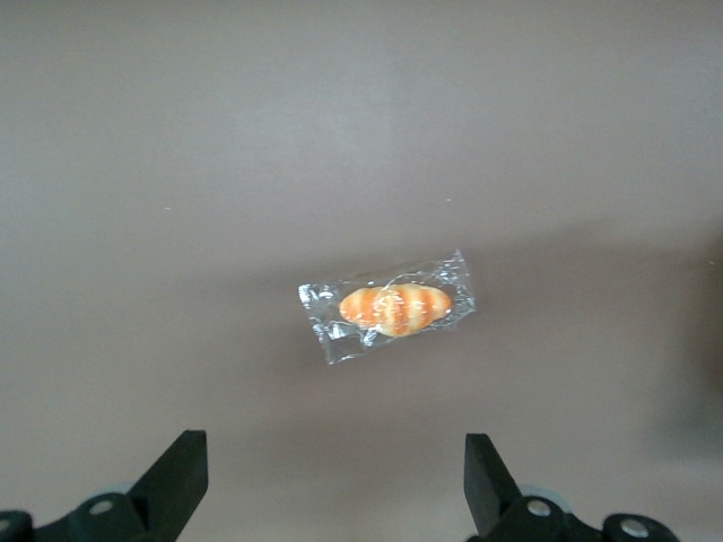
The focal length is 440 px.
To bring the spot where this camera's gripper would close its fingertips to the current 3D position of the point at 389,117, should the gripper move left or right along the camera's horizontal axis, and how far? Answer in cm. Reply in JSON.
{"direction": "right", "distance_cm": 4.0}

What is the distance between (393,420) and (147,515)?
49.2 centimetres

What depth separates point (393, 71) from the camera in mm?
494

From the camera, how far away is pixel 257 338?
0.550 metres

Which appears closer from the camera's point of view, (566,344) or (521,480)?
(566,344)

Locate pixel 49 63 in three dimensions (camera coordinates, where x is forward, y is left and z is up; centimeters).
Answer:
(47.8, 34.6, 23.4)

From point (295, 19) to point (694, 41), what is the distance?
0.453 m

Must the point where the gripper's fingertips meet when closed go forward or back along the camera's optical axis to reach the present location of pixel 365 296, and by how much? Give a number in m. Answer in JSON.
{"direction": "forward", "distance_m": 0.357}

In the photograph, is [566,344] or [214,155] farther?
[566,344]

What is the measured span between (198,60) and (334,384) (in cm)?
41.5

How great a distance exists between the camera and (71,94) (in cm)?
48.5

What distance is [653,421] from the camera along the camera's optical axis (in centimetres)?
59.8

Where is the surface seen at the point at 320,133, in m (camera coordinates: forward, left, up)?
(0.505, 0.051, 0.166)

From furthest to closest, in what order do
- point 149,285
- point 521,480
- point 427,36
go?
point 521,480, point 149,285, point 427,36

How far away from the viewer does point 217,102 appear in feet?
1.618

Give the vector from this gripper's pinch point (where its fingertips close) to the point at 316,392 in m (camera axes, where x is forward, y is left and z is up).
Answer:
(0.404, 0.050, -0.097)

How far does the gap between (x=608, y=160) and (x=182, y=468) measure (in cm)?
56.2

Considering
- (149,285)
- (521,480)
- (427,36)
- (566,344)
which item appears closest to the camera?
(427,36)

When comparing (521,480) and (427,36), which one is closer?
(427,36)

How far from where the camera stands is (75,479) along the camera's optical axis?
57.8cm

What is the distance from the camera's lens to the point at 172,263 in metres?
0.528

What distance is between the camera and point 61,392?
1.818 ft

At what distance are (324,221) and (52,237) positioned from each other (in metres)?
0.323

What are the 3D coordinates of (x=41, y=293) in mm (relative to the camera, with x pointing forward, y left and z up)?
(528, 393, -19)

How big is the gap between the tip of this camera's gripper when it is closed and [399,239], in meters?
0.386

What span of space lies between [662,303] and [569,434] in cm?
21.2

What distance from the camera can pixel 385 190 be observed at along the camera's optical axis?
521 millimetres
